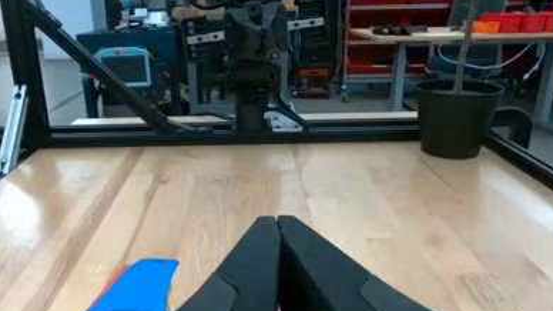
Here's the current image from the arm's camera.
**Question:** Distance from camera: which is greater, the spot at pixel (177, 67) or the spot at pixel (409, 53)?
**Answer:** The spot at pixel (409, 53)

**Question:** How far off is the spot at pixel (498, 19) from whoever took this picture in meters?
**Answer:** 3.23 meters

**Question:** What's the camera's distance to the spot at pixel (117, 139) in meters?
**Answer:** 0.73 meters

